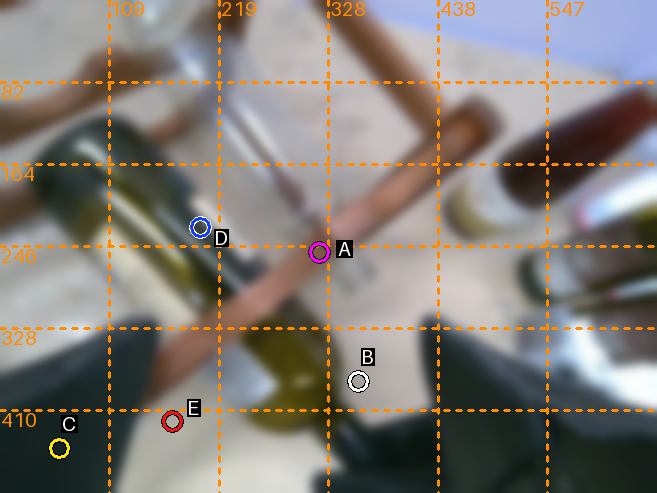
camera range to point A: 206 millimetres
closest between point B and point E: Point E
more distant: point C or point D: Point D
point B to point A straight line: 289 millimetres
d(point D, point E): 237 millimetres
